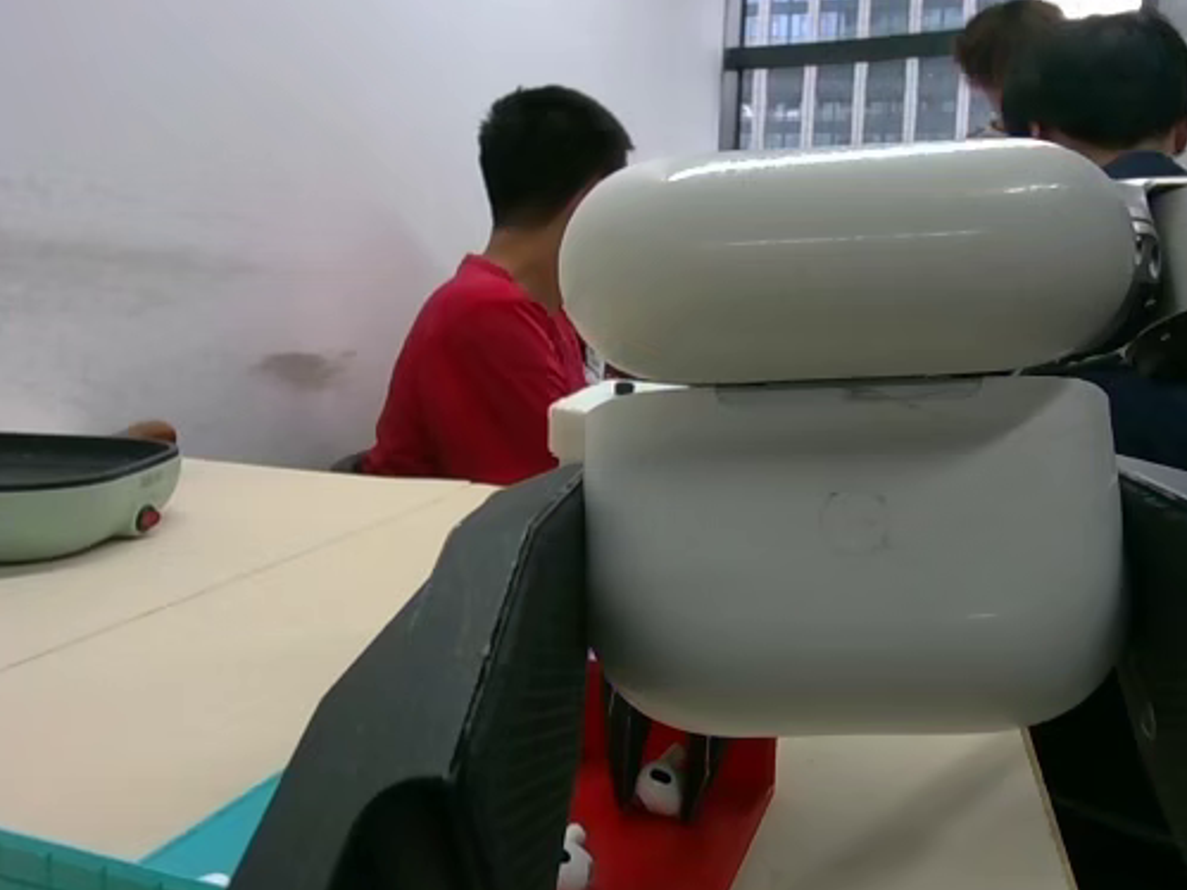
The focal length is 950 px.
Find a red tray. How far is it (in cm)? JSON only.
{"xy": [667, 874], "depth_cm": 26.3}
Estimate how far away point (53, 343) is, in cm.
89.5
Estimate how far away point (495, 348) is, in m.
0.999
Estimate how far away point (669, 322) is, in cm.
7.9
